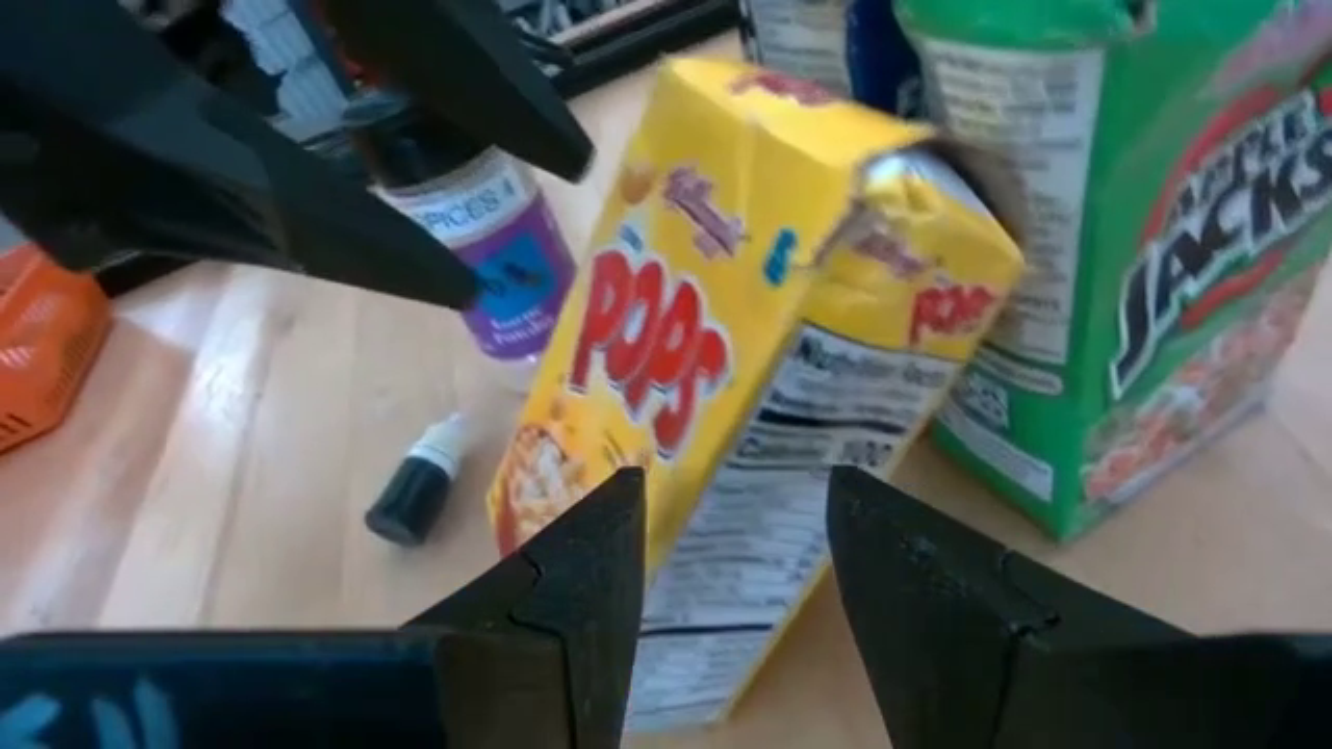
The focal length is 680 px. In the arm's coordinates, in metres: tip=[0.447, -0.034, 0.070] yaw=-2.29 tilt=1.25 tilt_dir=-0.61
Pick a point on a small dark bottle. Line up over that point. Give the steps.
Small dark bottle: at (413, 496)
Going straight down, the gripper lands at: (735, 492)
Gap right in the picture: about -0.115 m
Gap up in the picture: about 0.069 m
Picture right, in the arm's axes = (cos(yaw), sin(yaw)) = (cos(-2.29), sin(-2.29)) = (-0.659, -0.752)
Picture up, in the arm's axes = (-sin(yaw), cos(yaw)) = (0.752, -0.659)
Move = gap right * picture right + gap up * picture up = -0.115 * (-0.659, -0.752) + 0.069 * (0.752, -0.659) = (0.128, 0.041) m
Target = tip + move = (0.447, -0.034) + (0.128, 0.041) = (0.575, 0.007) m
Distance to move = sqrt(0.128^2 + 0.041^2) = 0.134 m
Already lined up (within 0.02 m)? 0.134 >= 0.02, so no
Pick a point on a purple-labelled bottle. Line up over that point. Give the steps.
Purple-labelled bottle: at (494, 256)
Going straight down, the gripper lands at: (735, 492)
Gap right in the picture: about -0.072 m
Gap up in the picture: about 0.117 m
Picture right, in the arm's axes = (cos(yaw), sin(yaw)) = (cos(-2.29), sin(-2.29)) = (-0.659, -0.752)
Picture up, in the arm's axes = (-sin(yaw), cos(yaw)) = (0.752, -0.659)
Move = gap right * picture right + gap up * picture up = -0.072 * (-0.659, -0.752) + 0.117 * (0.752, -0.659) = (0.135, -0.023) m
Target = tip + move = (0.447, -0.034) + (0.135, -0.023) = (0.582, -0.057) m
Distance to move = sqrt(0.135^2 + (-0.023)^2) = 0.137 m
Already lined up (within 0.02 m)? 0.137 >= 0.02, so no
